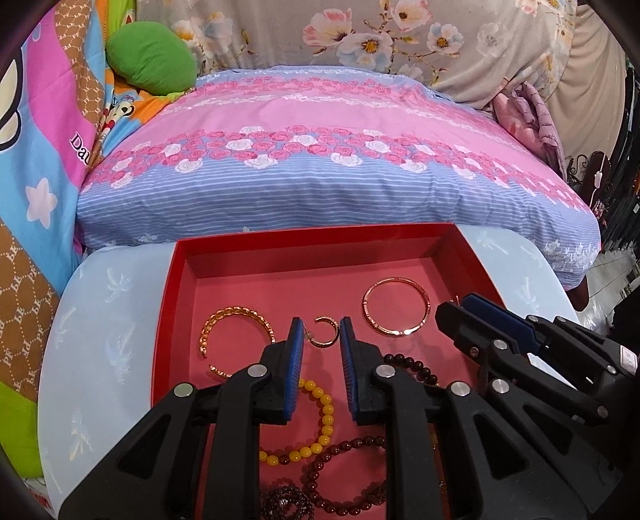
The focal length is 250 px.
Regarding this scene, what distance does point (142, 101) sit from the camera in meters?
0.382

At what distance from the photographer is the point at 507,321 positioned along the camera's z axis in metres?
0.104

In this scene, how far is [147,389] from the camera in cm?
13.4

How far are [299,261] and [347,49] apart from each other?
950 mm

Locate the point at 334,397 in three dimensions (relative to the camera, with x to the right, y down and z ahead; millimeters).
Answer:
(10, 94, 150)

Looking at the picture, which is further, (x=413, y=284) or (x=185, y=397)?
(x=413, y=284)

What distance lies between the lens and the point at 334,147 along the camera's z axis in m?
0.311

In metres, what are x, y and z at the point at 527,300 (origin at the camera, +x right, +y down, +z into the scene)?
(0.241, 0.047, 0.209)

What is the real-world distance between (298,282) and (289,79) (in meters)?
0.720

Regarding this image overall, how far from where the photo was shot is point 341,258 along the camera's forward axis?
212mm

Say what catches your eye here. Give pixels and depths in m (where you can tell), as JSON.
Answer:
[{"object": "green cushion", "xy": [152, 60]}, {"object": "red box", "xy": [452, 248], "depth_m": 0.208}, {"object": "gold open bangle", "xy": [236, 340]}, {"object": "rose-gold bangle", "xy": [396, 311]}, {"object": "gold hoop earring", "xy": [325, 331]}]

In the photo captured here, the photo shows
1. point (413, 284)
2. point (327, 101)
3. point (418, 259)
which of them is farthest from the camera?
point (327, 101)

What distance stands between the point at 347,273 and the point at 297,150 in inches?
7.07

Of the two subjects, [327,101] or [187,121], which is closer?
[187,121]

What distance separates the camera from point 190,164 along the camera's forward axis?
25.9 centimetres

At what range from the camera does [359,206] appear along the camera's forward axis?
0.279 m

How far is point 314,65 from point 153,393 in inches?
41.01

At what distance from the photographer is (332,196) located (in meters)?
0.269
